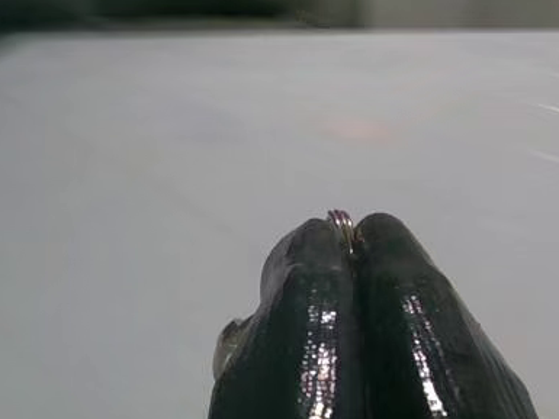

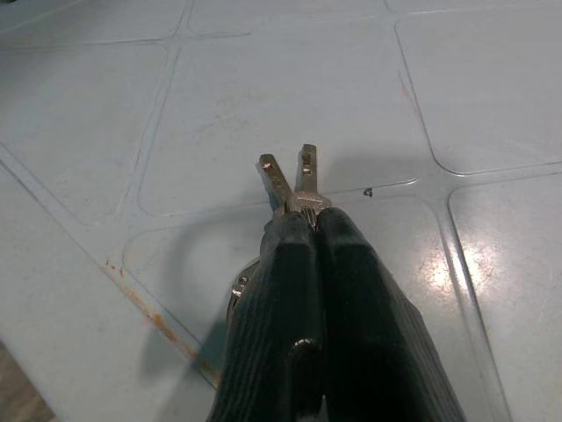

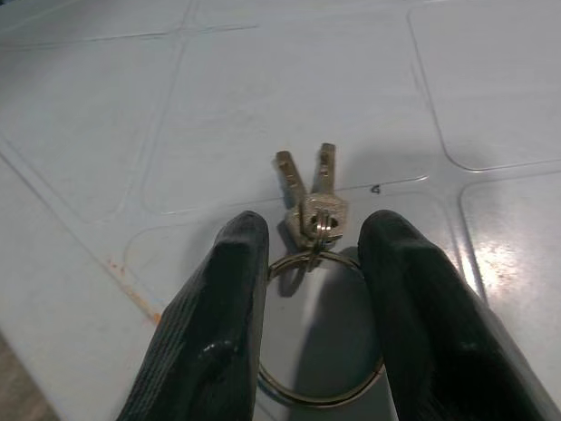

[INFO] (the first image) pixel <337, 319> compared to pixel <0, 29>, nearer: pixel <337, 319>
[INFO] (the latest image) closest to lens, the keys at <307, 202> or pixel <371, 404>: pixel <371, 404>
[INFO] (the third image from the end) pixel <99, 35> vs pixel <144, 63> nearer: pixel <144, 63>
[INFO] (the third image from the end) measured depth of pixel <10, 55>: 76.4 centimeters
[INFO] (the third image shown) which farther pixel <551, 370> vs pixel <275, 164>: pixel <275, 164>
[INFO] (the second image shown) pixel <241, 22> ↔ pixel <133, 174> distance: 10.1 centimeters
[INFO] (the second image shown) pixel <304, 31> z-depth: 17.3 centimeters
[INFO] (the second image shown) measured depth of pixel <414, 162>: 12.6 centimeters
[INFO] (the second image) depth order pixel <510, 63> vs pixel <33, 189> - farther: pixel <510, 63>
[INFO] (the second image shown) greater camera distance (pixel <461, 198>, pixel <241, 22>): pixel <241, 22>
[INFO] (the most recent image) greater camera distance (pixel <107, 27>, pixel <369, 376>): pixel <107, 27>
